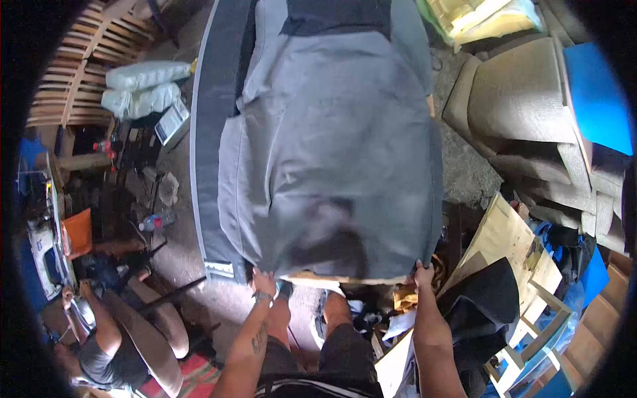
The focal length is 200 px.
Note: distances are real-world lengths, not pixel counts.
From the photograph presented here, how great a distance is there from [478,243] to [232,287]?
3.874 ft

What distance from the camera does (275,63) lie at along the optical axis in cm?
50.1

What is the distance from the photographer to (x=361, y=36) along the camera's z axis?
466 mm

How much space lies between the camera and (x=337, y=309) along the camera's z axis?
66.7 centimetres

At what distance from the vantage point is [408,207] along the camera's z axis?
0.58 metres

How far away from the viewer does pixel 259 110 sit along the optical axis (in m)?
0.54

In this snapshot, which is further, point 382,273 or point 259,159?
point 382,273

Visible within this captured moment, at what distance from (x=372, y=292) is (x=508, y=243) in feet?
2.45

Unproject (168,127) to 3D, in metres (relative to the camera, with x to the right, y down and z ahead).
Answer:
(-0.825, -0.415, 0.760)

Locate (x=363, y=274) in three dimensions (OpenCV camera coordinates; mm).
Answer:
(119, 223, 643)

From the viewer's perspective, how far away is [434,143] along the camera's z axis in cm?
54.4

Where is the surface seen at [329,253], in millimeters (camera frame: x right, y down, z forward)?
(7, 148, 628)

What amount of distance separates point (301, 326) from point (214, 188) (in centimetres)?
97.4

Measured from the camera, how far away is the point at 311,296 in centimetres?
105.2

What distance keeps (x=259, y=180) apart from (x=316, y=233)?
0.23 metres

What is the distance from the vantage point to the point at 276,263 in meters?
0.64

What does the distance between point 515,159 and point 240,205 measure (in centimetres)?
123.3

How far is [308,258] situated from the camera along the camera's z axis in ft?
2.08

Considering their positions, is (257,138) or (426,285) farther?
(257,138)

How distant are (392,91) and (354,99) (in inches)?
4.91
